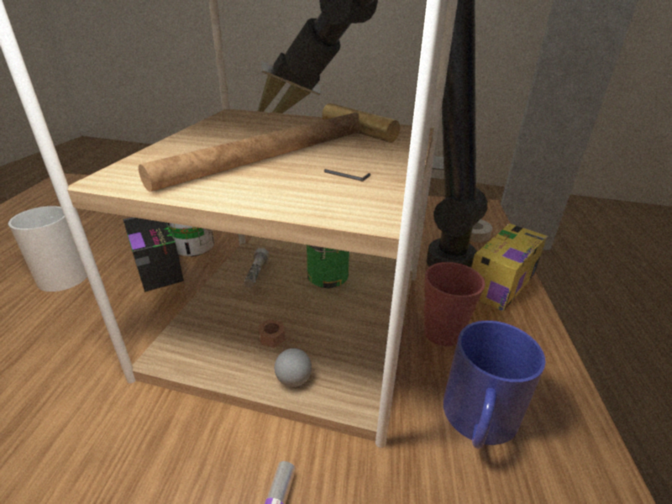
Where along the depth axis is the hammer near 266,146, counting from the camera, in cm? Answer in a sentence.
From where the picture was taken, the hammer near 266,146 is about 42.5 centimetres away.
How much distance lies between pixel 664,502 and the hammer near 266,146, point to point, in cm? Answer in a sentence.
As the crow flies, pixel 664,502 to the hammer near 266,146 is 165.1 centimetres.
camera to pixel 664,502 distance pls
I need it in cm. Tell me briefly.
The distance from the camera to pixel 664,502 is 128.7 centimetres.
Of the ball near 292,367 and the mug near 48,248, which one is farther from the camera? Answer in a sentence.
Of the mug near 48,248 and the ball near 292,367, the one with the larger depth is the mug.
